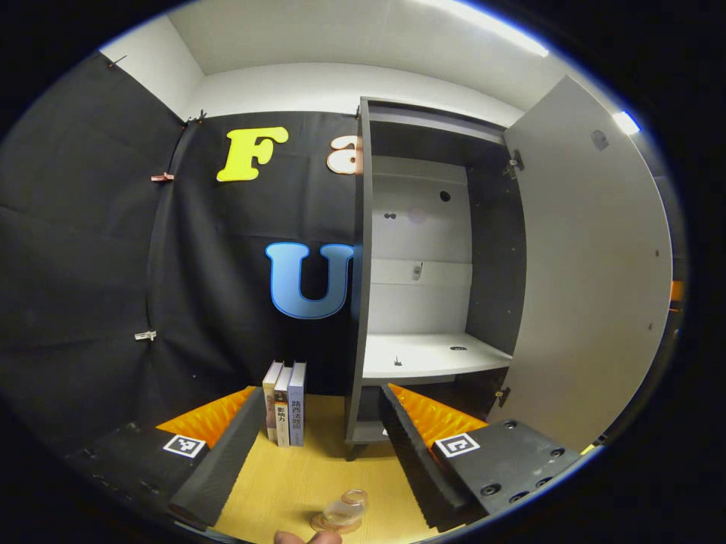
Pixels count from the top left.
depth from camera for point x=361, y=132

431 mm

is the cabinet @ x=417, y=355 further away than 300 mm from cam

yes

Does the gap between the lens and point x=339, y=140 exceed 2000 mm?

no

